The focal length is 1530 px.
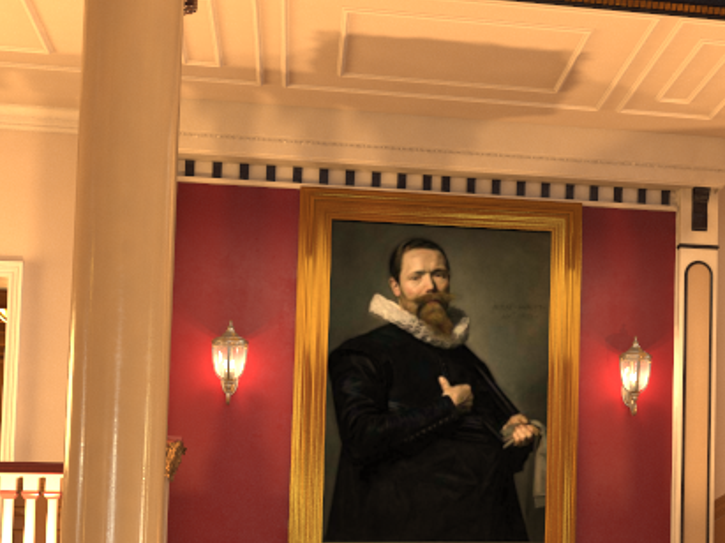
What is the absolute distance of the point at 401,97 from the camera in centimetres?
1353

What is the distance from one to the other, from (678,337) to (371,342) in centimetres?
281

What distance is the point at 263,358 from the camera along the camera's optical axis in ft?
45.8

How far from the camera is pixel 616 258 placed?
1425 centimetres

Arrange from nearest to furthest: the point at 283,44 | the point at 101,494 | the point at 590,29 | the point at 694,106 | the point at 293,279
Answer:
the point at 101,494, the point at 590,29, the point at 283,44, the point at 694,106, the point at 293,279

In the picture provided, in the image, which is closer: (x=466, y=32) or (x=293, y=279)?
(x=466, y=32)

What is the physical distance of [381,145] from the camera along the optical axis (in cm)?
1396

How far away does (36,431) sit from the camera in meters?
14.0

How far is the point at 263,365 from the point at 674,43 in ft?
15.2

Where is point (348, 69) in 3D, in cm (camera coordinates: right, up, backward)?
(-10, 160, -1288)

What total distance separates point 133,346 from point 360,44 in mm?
6834

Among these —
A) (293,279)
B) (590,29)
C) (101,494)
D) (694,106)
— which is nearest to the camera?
(101,494)

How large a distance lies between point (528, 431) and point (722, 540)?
217cm

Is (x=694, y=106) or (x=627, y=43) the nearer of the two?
(x=627, y=43)

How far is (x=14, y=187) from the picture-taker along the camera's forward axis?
14.4m

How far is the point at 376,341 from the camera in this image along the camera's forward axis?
14001mm

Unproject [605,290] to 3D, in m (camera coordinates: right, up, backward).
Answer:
(2.23, -0.15, -14.20)

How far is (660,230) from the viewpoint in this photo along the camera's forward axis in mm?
14324

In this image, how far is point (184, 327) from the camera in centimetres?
1397

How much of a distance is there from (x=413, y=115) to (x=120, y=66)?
8.18 metres

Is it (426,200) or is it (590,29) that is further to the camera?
(426,200)

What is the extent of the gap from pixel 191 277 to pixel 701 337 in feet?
15.1

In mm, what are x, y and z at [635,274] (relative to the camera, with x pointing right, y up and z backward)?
(2520, -1, -14240)
